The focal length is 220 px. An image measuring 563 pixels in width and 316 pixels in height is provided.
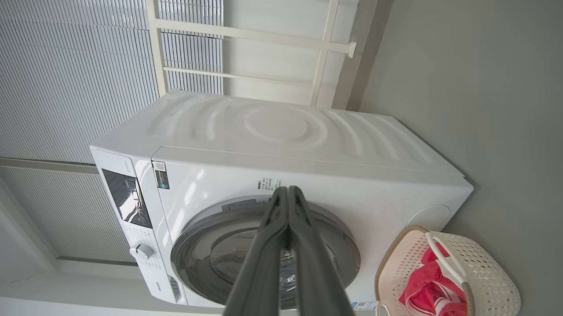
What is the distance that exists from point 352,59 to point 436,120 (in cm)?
56.5

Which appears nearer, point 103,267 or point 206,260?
point 206,260

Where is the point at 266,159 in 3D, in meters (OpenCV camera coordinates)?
(-0.026, 0.006, 0.434)

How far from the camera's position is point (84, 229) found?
1721mm

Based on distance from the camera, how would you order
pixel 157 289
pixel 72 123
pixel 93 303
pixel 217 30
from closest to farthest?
1. pixel 157 289
2. pixel 217 30
3. pixel 72 123
4. pixel 93 303

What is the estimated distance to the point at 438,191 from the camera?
43.0 cm

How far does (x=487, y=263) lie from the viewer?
0.357 m

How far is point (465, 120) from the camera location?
482 millimetres

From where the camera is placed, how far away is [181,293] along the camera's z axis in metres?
0.650

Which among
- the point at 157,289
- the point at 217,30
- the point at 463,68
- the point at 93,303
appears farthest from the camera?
the point at 93,303

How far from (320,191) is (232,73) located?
911 mm

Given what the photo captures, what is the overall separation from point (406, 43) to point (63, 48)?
5.205ft

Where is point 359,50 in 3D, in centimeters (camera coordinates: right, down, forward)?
(35.6, -47.5, 95.5)

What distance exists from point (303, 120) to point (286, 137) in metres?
0.123

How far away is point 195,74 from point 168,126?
29.01 inches

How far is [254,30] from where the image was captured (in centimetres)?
99.9

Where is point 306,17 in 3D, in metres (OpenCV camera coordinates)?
(0.127, -0.653, 1.002)

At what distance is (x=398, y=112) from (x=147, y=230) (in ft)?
2.744

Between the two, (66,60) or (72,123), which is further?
(72,123)

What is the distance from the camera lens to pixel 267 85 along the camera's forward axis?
115.2 centimetres

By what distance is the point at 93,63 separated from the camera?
109.8 cm

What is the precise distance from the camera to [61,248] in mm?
1852

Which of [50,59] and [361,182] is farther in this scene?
[50,59]
